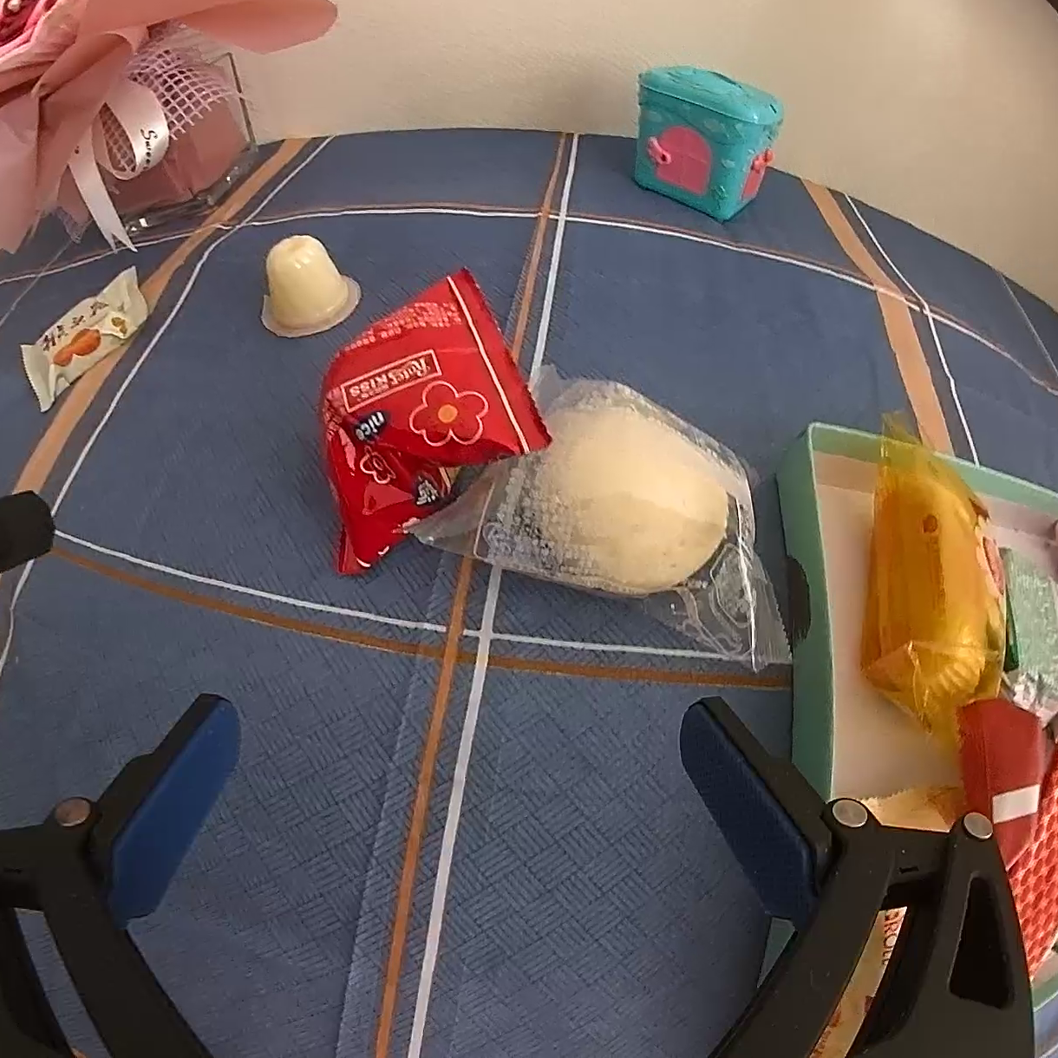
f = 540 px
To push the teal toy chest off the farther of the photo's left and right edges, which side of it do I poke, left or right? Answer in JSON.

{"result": "right"}

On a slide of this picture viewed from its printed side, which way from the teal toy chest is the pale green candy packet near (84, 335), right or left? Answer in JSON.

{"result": "left"}

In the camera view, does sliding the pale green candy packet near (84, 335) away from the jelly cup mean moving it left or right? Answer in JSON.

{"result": "left"}

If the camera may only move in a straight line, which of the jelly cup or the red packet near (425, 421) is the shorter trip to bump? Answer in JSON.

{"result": "the red packet"}

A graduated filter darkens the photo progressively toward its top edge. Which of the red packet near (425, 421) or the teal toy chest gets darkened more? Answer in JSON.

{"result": "the teal toy chest"}

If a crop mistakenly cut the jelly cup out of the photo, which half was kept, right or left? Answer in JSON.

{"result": "right"}

